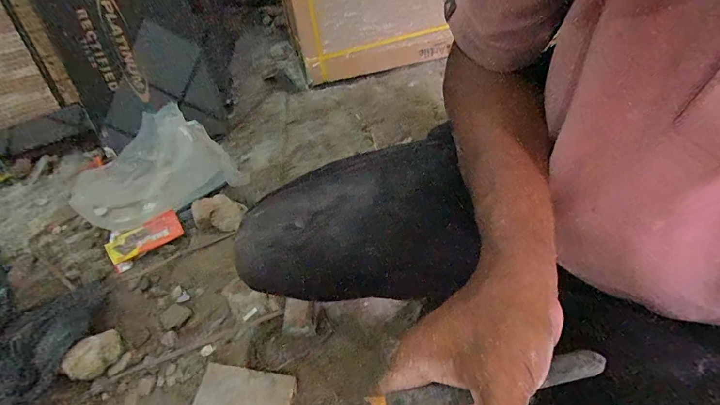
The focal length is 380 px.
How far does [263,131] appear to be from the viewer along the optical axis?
2.976 feet

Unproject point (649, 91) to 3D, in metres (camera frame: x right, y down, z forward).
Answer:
(0.156, -0.060, 0.207)

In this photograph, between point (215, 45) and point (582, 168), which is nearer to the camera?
point (582, 168)

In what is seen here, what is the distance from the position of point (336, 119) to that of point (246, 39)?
0.333 metres

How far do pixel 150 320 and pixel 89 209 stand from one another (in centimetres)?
28.2

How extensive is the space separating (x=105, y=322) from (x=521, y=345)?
678 millimetres

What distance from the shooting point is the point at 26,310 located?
25.46 inches

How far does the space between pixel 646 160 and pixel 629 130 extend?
0.020 meters

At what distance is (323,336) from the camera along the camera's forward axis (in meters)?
0.608

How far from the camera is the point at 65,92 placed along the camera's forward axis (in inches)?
32.98

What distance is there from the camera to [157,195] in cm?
76.0

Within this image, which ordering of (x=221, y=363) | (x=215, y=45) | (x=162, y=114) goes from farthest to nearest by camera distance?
(x=215, y=45) > (x=162, y=114) > (x=221, y=363)

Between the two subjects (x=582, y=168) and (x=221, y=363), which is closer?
(x=582, y=168)

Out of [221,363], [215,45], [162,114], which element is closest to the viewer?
[221,363]

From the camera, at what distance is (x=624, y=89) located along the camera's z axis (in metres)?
0.218

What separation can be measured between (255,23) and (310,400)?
0.880 m

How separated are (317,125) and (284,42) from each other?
310 mm

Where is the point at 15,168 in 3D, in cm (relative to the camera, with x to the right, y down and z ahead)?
(-74.9, -7.3, 83.3)

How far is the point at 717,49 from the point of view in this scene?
0.568 ft

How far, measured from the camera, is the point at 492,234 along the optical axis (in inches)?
9.25

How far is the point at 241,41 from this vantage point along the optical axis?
0.997 m

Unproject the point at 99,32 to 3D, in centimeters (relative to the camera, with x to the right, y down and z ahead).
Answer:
(-51.5, -33.5, 75.6)

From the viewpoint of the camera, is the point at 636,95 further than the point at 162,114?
No
